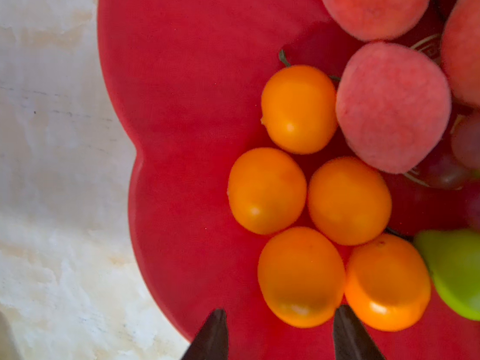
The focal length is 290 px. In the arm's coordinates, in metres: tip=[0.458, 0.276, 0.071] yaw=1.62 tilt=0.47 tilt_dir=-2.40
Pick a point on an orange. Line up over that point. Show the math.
Orange: pixel (301, 274)
Going straight down, the gripper lands at: (284, 307)
Error right in the picture ≈ 0.006 m
Error up in the picture ≈ 0.012 m
Picture right, in the arm's axes = (cos(yaw), sin(yaw)) = (cos(1.62), sin(1.62)) = (-0.049, 0.999)
Picture up, in the arm's axes = (-sin(yaw), cos(yaw)) = (-0.999, -0.049)
Move = error right × picture right + error up × picture up = 0.006 × (-0.049, 0.999) + 0.012 × (-0.999, -0.049) = (-0.012, 0.005) m
New position = tip + move = (0.458, 0.276) + (-0.012, 0.005) = (0.446, 0.281) m
Distance to move = √((-0.012)² + 0.005²) = 0.013 m
Lined up already (within 0.02 m)? 0.013 < 0.02, so yes
